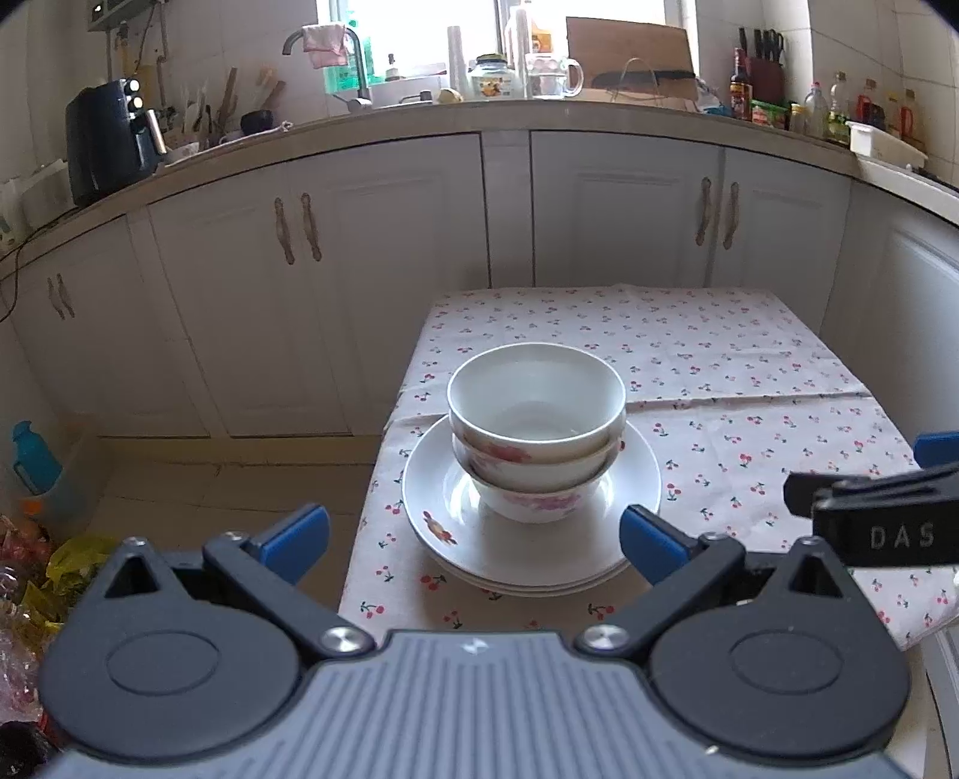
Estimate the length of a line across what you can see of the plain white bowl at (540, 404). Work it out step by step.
Real size ≈ 10.8 cm
Edges: (448, 401), (625, 405)
Apparent size = √((625 − 448)² + (405 − 401)²) = 177 px
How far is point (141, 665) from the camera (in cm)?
3.9
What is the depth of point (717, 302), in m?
0.595
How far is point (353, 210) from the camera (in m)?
0.773
